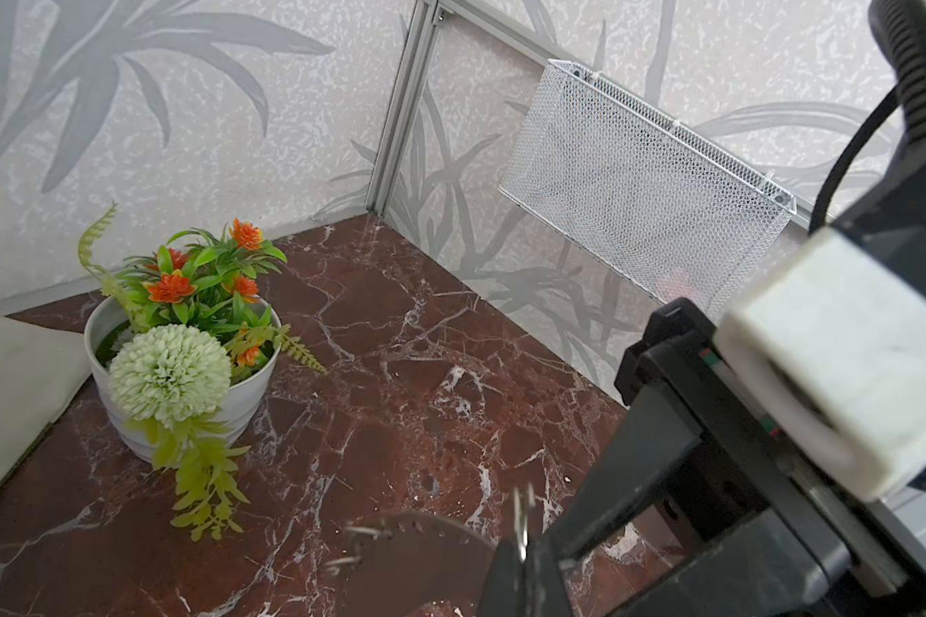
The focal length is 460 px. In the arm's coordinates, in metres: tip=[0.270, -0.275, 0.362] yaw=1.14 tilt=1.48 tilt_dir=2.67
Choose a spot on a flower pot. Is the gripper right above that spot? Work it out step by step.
Flower pot: at (251, 393)
Going straight down, the gripper lands: below the picture
Offset right in the picture ~ -0.137 m
Offset up in the picture ~ 0.239 m
Picture right, in the arm's axes = (cos(yaw), sin(yaw)) = (cos(1.14), sin(1.14)) = (0.418, 0.909)
Picture up, in the arm's axes = (-sin(yaw), cos(yaw)) = (-0.909, 0.418)
Move = offset right * picture right + offset up * picture up = -0.137 * (0.418, 0.909) + 0.239 * (-0.909, 0.418) = (-0.275, -0.025) m
Target = tip + move = (0.270, -0.275) + (-0.275, -0.025) = (-0.005, -0.300) m
Length of the move = sqrt((-0.275)**2 + (-0.025)**2) = 0.276 m
Lined up (within 0.02 m)? 0.276 >= 0.02, so no
